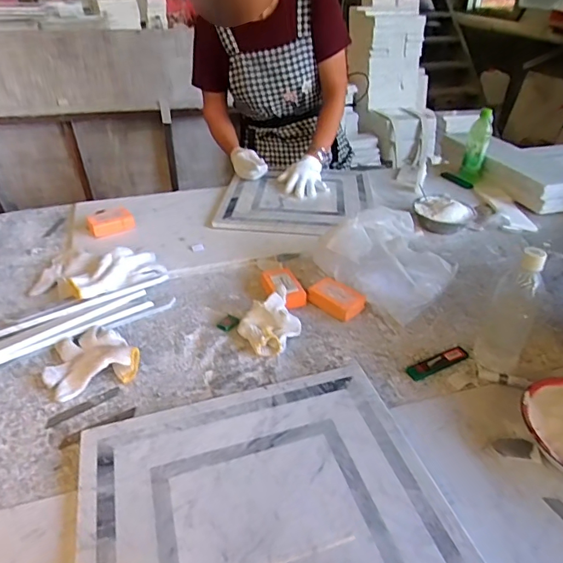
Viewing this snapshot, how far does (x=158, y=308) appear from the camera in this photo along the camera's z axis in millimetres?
798

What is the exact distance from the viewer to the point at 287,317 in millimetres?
728

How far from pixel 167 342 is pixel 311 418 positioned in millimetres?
285

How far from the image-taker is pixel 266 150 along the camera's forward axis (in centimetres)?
134.4

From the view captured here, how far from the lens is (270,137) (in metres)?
1.324

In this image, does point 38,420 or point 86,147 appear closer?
point 38,420

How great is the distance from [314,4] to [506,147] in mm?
634

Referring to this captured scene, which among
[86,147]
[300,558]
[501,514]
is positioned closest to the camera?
[300,558]

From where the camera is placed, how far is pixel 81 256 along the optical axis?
34.79 inches

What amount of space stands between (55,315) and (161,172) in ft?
4.580

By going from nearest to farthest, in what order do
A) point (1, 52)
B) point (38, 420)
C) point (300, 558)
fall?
point (300, 558) → point (38, 420) → point (1, 52)

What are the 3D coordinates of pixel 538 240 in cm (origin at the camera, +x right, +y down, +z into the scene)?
(57.7, -9.2, 98.0)

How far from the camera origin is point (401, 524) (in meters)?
0.472

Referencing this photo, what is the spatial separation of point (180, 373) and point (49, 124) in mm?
1486

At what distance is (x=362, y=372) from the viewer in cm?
64.3

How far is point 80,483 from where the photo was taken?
511 mm

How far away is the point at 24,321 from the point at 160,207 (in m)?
0.448

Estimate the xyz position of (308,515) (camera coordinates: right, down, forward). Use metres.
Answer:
(0.030, 0.258, 0.482)

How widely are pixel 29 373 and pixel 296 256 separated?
52.7cm

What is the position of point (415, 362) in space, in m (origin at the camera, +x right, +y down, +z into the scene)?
(0.215, 0.130, 0.699)

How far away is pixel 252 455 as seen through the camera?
0.541m

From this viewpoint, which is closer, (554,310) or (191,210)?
(554,310)

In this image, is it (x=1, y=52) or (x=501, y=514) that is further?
(x=1, y=52)
